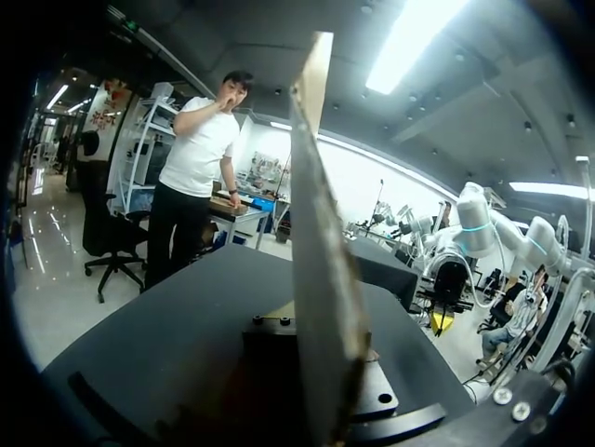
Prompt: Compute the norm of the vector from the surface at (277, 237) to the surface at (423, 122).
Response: They're about 138.5 inches apart.

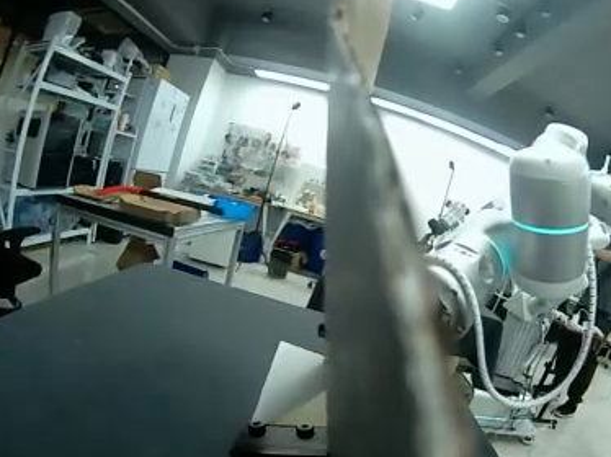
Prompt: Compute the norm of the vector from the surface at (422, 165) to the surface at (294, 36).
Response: They're about 96.4 inches apart.

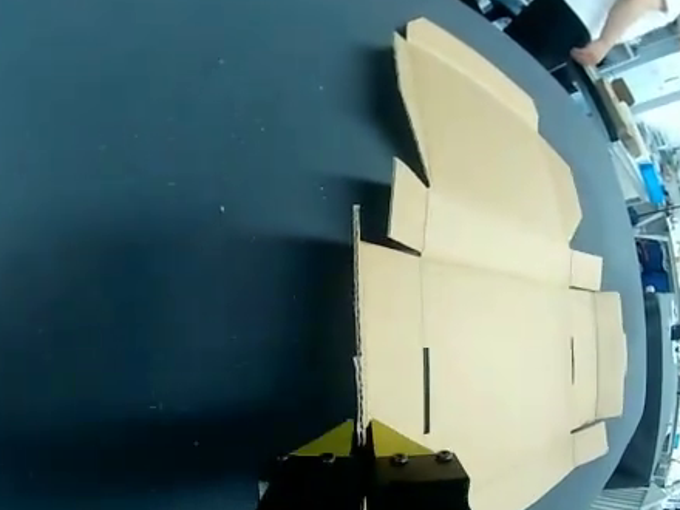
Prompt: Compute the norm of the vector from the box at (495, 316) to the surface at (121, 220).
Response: They're about 7.9 inches apart.

